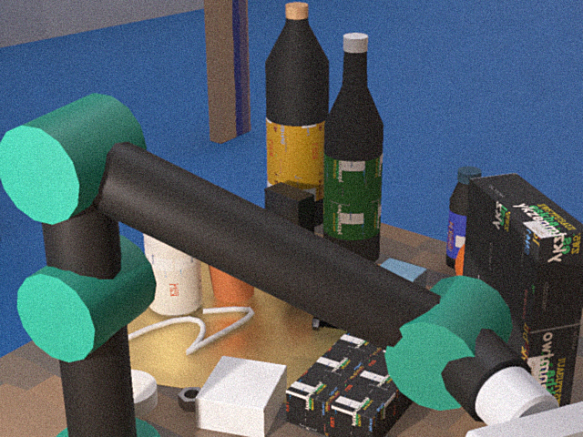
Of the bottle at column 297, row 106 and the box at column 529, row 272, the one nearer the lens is the box.
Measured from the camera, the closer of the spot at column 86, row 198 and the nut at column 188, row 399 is the spot at column 86, row 198.
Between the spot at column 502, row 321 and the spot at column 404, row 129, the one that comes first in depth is the spot at column 502, row 321.
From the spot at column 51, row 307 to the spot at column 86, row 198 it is 4.3 in.
